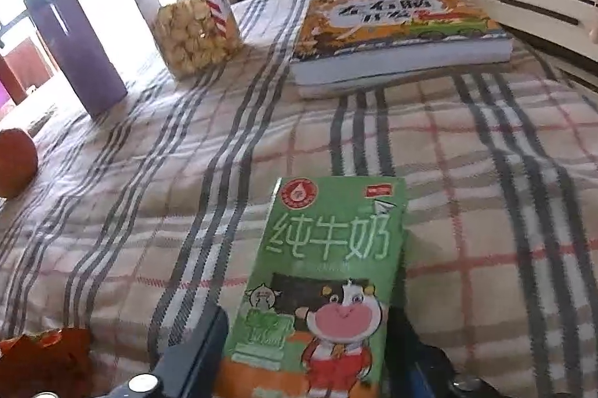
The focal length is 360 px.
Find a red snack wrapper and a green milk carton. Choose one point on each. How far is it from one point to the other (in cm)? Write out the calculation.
Red snack wrapper: at (42, 364), depth ≈ 11.6 cm
Green milk carton: at (329, 283), depth ≈ 10.3 cm
Offset across the image ≈ 12.8 cm
Depth offset = 11.6 - 10.3 = 1.3 cm
Distance = √(offset across the image² + depth offset²) = √(12.8² + 1.3²) = 12.9 cm
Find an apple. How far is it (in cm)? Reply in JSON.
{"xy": [6, 164], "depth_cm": 31.7}
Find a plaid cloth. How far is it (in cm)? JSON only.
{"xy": [497, 184], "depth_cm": 13.4}
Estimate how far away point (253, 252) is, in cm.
15.9
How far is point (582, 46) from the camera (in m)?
0.84
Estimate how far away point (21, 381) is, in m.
0.11
